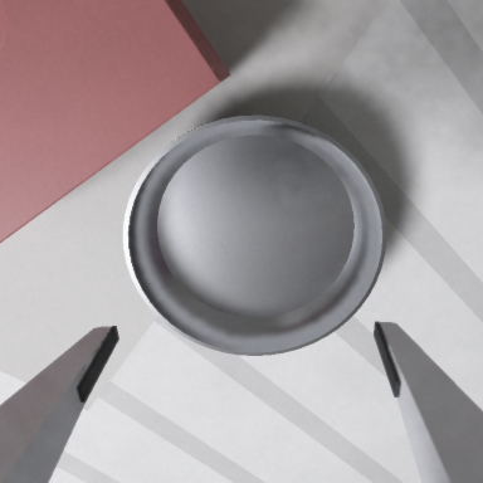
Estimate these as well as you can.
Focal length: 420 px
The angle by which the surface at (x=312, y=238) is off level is 0 deg.
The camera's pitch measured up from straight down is 24 deg.
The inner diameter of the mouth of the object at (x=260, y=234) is 4 inches.
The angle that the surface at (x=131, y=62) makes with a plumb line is 90 deg.
